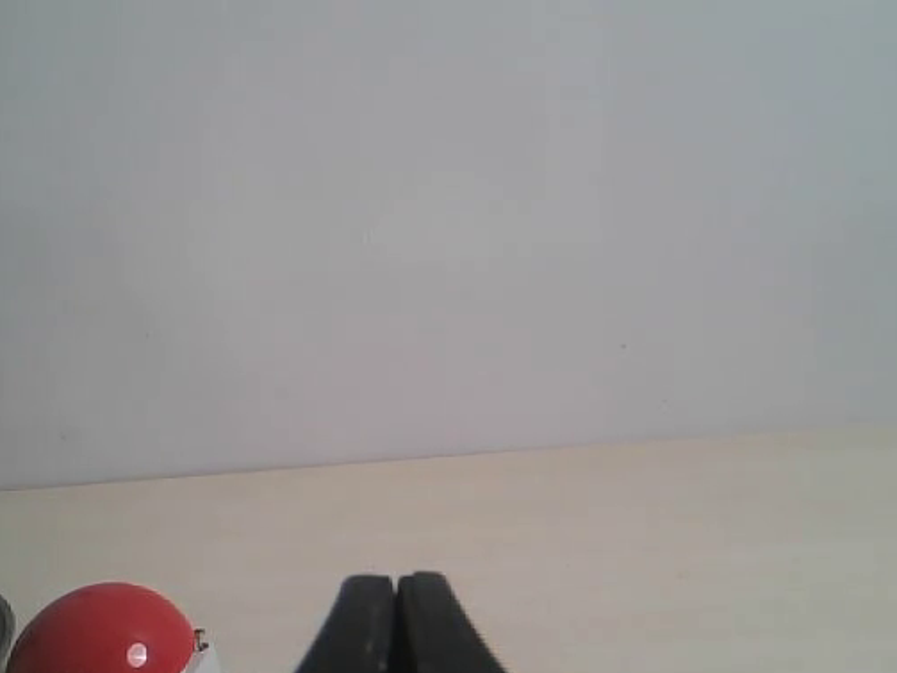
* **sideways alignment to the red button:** left: 129 millimeters
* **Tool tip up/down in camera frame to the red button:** down
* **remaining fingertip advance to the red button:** 245 millimeters
